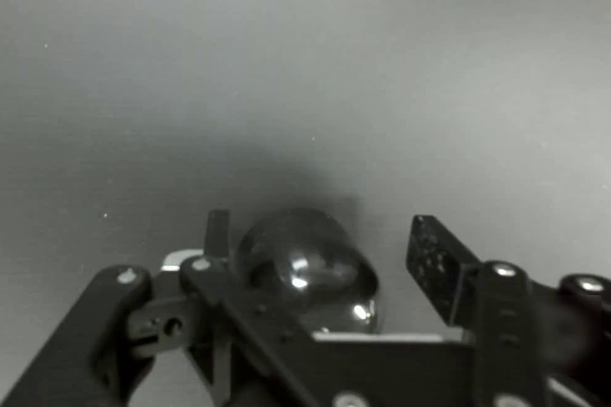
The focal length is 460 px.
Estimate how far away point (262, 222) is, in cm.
19.0
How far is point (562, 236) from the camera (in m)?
0.20
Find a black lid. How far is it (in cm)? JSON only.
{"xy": [305, 271], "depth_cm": 15.8}
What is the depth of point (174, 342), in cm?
11.7
